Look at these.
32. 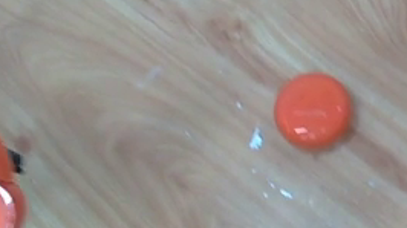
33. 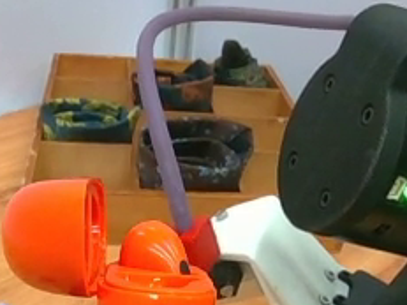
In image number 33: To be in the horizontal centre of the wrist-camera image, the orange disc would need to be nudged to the right.
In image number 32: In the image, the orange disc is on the right.
